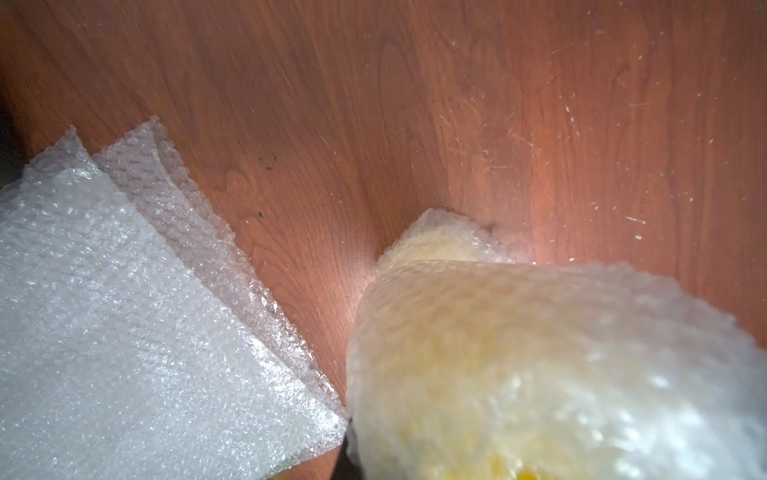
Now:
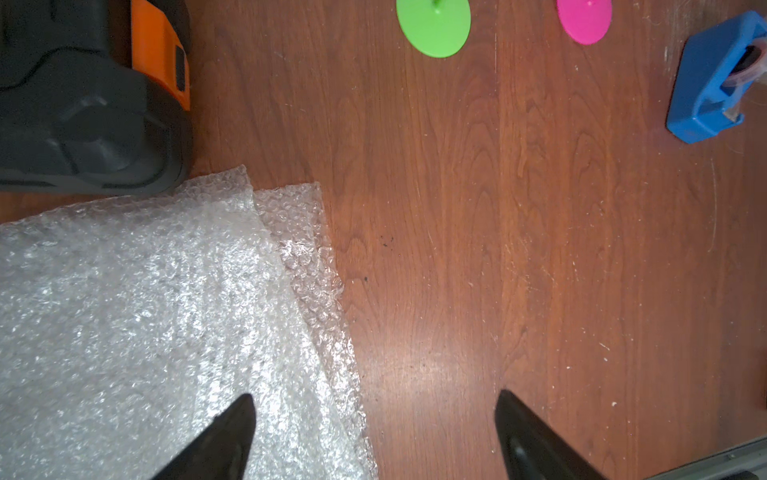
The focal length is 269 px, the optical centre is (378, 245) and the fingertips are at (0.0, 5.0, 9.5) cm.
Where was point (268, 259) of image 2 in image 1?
[132, 223]
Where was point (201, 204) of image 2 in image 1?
[36, 186]
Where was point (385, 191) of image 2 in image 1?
[244, 97]
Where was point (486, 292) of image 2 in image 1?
[423, 190]
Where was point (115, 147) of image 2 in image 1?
out of view
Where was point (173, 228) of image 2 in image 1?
[26, 219]
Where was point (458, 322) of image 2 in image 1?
[393, 236]
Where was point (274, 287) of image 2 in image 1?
[157, 249]
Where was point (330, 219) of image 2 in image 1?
[192, 157]
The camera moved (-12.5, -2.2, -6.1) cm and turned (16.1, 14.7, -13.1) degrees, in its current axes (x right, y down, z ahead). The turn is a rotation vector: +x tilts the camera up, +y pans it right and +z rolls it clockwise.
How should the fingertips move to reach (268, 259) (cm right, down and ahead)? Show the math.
Match in image 1: (132, 223)
Lens distortion: small
Corrected for the turn = (132, 223) rotated by (-16.1, -14.7, 13.1) degrees = (-23, 221)
Disparity in x = -23 − 268 = -291 px
Pixels from centre = -23 − 378 = -401 px
Depth = (focal length × move right − pixels from centre × move ahead) / disparity = (269 × (-12.5) − (-401) × (-6.1)) / (-291) = (-3362.5 − 2446.1) / (-291) = -5808.6 / (-291) = 20.0 cm
Right of the camera = (x − centre x) × depth / focal length = (268 − 378) × 20.0 / 269 = -8.2 cm
Down from the camera = (y − centre y) × depth / focal length = (259 − 245) × 20.0 / 269 = 1.0 cm
From the fingertips = (right, down, depth) − fingertips = (-8.2, 1.0, 20.0) − (0.0, 5.0, 9.5) = (-8.2, -4.0, 10.5) cm
Between the fingers? no
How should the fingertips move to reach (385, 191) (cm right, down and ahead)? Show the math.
Match in image 1: (244, 97)
Lens distortion: small
Corrected for the turn = (244, 97) rotated by (-16.1, -14.7, 13.1) degrees = (202, 136)
Disparity in x = 202 − 385 = -183 px
Pixels from centre = 202 − 378 = -176 px
Depth = (focal length × move right − pixels from centre × move ahead) / disparity = (269 × (-12.5) − (-176) × (-6.1)) / (-183) = (-3362.5 − 1073.6) / (-183) = -4436.1 / (-183) = 24.2 cm
Right of the camera ≈ 0.7 cm
Down from the camera ≈ -4.5 cm
From the fingertips = (right, down, depth) − fingertips = (0.7, -4.5, 24.2) − (0.0, 5.0, 9.5) = (0.7, -9.5, 14.7) cm
Between the fingers? no
